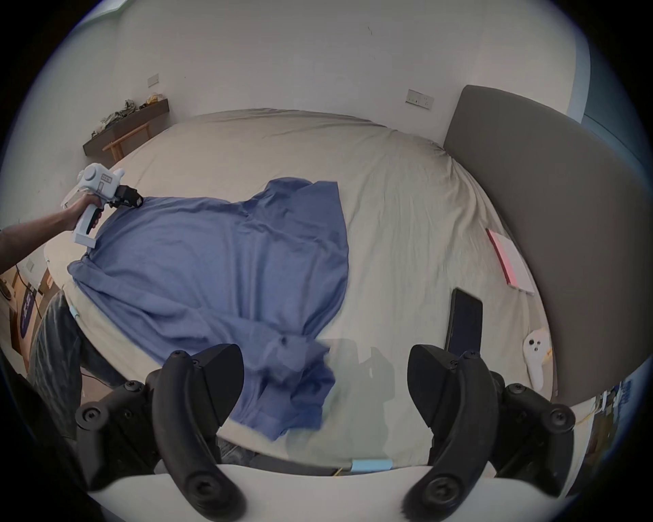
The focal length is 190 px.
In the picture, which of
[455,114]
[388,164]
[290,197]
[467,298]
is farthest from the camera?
[455,114]

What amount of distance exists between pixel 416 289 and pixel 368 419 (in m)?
0.22

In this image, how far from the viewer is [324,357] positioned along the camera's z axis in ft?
0.75

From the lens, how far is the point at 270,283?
27.9 cm

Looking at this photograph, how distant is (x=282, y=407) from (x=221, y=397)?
14.6 centimetres

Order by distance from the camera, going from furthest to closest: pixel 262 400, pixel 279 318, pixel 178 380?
pixel 279 318 → pixel 262 400 → pixel 178 380

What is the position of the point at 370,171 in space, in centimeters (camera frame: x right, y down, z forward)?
(13.3, -27.6, 53.9)

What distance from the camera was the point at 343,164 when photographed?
53.9 centimetres

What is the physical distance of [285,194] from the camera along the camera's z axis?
0.40 metres

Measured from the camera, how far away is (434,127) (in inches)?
37.61

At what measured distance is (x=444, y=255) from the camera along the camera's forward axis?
1.189 ft

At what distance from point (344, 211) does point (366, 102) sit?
1.07 meters

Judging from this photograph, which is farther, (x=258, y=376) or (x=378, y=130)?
(x=378, y=130)

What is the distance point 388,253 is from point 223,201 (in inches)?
14.39

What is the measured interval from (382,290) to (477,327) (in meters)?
0.20

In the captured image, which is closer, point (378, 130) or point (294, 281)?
point (294, 281)

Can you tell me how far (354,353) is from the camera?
235 mm

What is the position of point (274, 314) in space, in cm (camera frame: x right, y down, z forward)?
(-7.1, 7.3, 25.0)

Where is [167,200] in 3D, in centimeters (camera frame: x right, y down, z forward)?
(-41.3, -15.9, 37.3)

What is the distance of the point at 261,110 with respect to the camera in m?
1.00

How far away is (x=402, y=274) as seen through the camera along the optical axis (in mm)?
321

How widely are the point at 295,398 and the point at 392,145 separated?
3.153 ft

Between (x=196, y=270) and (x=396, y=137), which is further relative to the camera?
(x=396, y=137)
